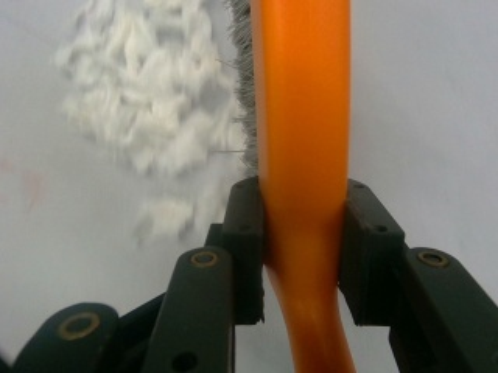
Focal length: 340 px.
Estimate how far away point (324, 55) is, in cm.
7.9
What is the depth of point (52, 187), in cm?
22.8
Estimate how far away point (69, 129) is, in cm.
22.7
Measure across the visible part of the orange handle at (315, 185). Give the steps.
Real size ≈ 2.3 cm
Edges: (261, 186), (347, 185)
Apparent size = √((347 − 261)² + (186 − 185)²) = 86 px
